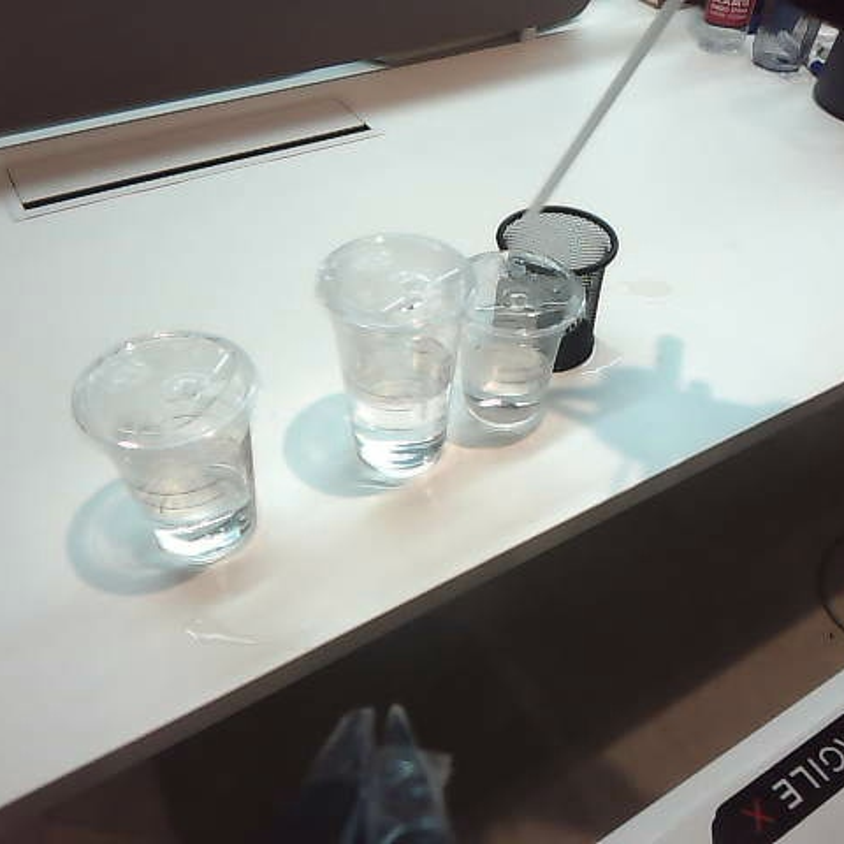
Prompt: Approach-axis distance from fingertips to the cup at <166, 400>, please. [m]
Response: approximately 0.321 m

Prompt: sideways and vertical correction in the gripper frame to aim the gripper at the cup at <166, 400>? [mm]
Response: left by 152 mm, down by 120 mm

